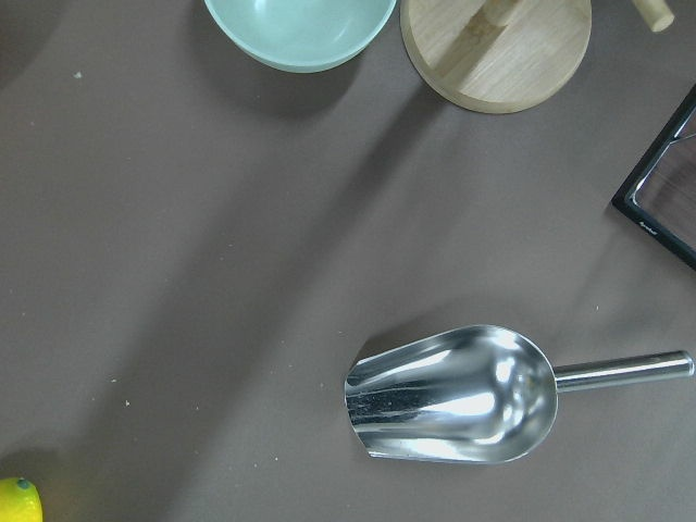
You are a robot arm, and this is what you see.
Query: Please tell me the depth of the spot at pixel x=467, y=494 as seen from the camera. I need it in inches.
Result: I'd say 15.2 in.
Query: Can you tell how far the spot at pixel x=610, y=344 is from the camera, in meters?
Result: Close to 0.396 m.
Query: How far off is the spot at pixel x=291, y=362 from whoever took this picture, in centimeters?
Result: 38.0 cm.
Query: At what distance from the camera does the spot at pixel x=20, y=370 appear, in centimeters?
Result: The spot at pixel x=20, y=370 sits about 36.7 cm away.
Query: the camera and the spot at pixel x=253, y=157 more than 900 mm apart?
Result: no
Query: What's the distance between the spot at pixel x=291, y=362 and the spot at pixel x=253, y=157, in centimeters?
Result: Roughly 15.8 cm in a straight line.
